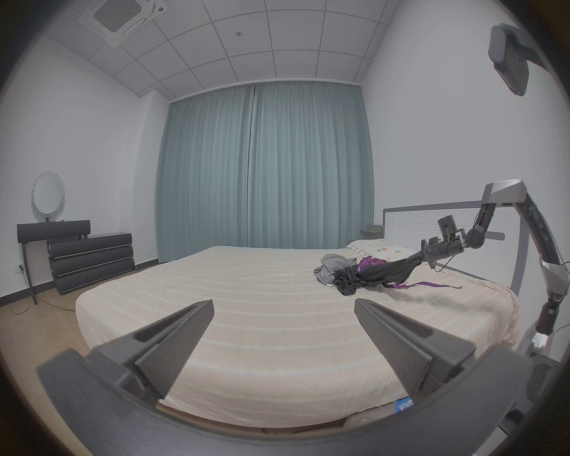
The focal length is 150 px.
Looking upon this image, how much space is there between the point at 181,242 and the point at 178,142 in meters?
1.596

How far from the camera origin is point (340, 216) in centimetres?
194.0

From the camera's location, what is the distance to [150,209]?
77.71 inches

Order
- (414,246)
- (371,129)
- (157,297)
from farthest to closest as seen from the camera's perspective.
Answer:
1. (371,129)
2. (414,246)
3. (157,297)

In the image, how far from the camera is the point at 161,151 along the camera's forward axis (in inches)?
78.66

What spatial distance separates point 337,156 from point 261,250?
1.545m

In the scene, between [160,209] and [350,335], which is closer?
[350,335]

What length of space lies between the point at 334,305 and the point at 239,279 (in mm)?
491

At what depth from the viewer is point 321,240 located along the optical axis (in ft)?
6.424

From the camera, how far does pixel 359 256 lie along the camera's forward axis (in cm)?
125.9

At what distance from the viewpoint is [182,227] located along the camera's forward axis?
2.060 meters

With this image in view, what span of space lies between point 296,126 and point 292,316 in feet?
7.245

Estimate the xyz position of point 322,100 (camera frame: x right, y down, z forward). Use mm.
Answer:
(555, -1877, 1832)

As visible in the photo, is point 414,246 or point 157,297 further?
point 414,246

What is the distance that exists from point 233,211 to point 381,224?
190.6cm

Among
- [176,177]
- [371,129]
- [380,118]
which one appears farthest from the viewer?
[176,177]

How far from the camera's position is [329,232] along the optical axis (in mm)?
1951

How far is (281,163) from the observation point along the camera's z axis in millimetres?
1922

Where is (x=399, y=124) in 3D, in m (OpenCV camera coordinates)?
(1.178, -1.057, 1.153)

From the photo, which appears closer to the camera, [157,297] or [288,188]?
[157,297]

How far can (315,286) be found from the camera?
71.1 centimetres

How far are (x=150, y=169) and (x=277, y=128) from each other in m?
2.095

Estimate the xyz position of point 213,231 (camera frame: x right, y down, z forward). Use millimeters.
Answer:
(-987, 51, 2025)
